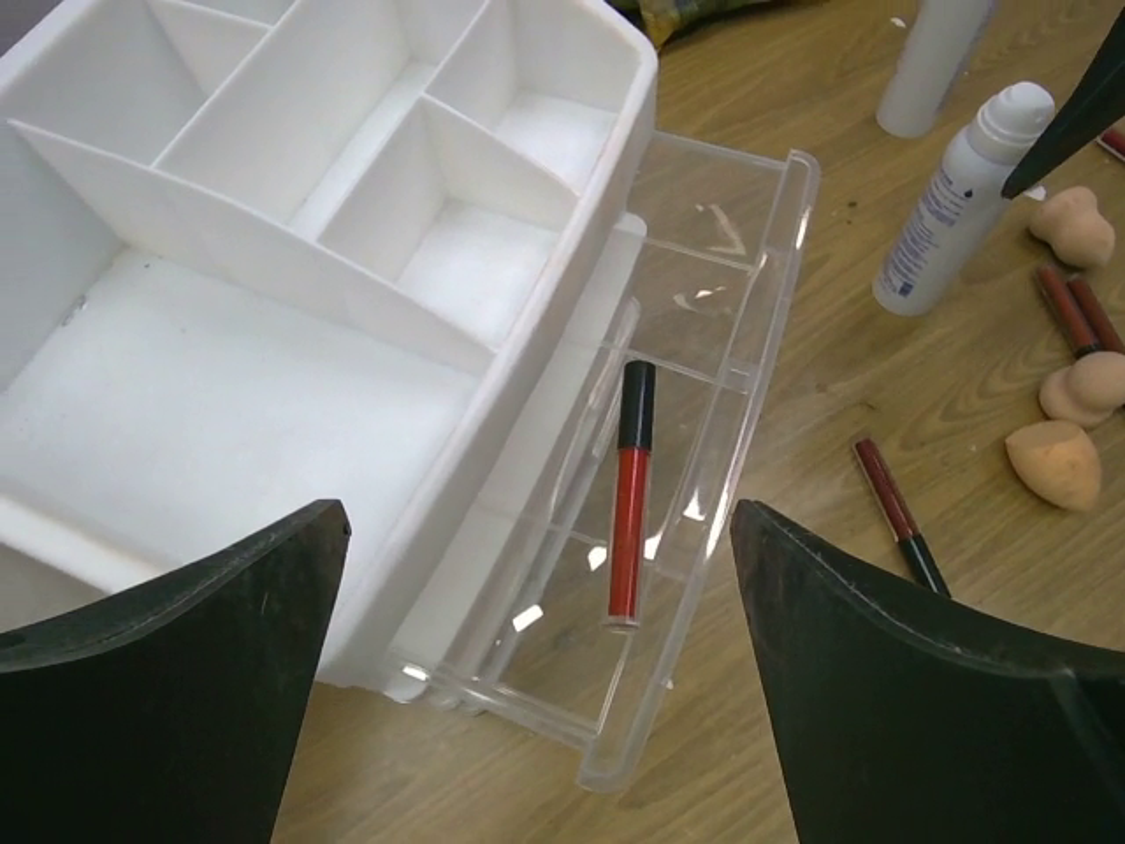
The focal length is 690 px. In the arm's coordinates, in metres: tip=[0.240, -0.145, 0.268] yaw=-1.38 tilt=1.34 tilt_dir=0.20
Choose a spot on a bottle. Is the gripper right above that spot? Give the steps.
Bottle: pixel (962, 203)
Spot straight below the gripper: (581, 674)
Error right in the picture ≈ 0.210 m
Error up in the picture ≈ 0.221 m
Picture right, in the arm's axes = (cos(yaw), sin(yaw)) = (cos(-1.38), sin(-1.38)) = (0.190, -0.982)
Picture up, in the arm's axes = (-sin(yaw), cos(yaw)) = (0.982, 0.190)
Move = error right * picture right + error up * picture up = 0.210 * (0.190, -0.982) + 0.221 * (0.982, 0.190) = (0.257, -0.164) m
Goal = tip + move = (0.240, -0.145) + (0.257, -0.164) = (0.497, -0.309) m
Length of the move = sqrt(0.257^2 + (-0.164)^2) = 0.305 m
Lined up (within 0.02 m)? 0.305 >= 0.02, so no
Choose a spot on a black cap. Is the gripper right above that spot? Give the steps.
Black cap: pixel (638, 385)
Spot straight below the gripper: (581, 674)
Error right in the picture ≈ 0.029 m
Error up in the picture ≈ 0.088 m
Picture right, in the arm's axes = (cos(yaw), sin(yaw)) = (cos(-1.38), sin(-1.38)) = (0.190, -0.982)
Picture up, in the arm's axes = (-sin(yaw), cos(yaw)) = (0.982, 0.190)
Move = error right * picture right + error up * picture up = 0.029 * (0.190, -0.982) + 0.088 * (0.982, 0.190) = (0.092, -0.012) m
Goal = tip + move = (0.240, -0.145) + (0.092, -0.012) = (0.332, -0.157) m
Length of the move = sqrt(0.092^2 + (-0.012)^2) = 0.093 m
Lined up (within 0.02 m)? 0.093 >= 0.02, so no
